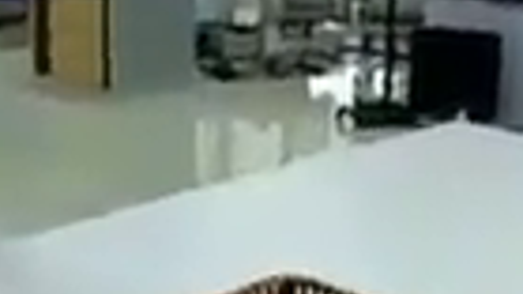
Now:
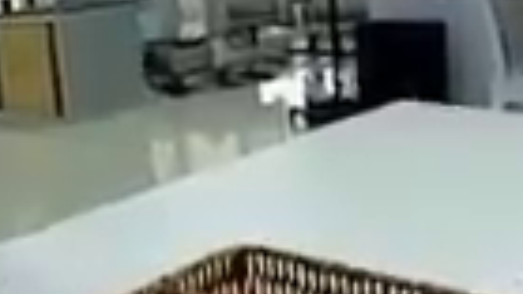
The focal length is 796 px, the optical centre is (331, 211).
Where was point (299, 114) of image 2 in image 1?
[347, 115]
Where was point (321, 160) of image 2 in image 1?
[372, 178]
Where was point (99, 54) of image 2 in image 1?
[152, 30]
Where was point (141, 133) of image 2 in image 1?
[186, 113]
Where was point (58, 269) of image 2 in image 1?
[93, 272]
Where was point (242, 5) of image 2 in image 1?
out of view
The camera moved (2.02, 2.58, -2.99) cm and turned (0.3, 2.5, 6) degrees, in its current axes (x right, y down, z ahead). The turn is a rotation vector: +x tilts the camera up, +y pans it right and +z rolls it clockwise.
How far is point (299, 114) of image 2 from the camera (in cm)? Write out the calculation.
In image 1: (347, 115)
Lens distortion: small
Without the rotation = (347, 115) rotated by (-0.3, -2.5, -6) degrees = (302, 120)
Shift in y = 120 - 114 = 6 px, too small to triangulate
Estimated depth ≈ 502.9 cm
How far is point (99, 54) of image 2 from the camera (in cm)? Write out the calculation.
In image 1: (152, 30)
Lens distortion: too large to triangulate
Estimated depth ≈ 527.3 cm
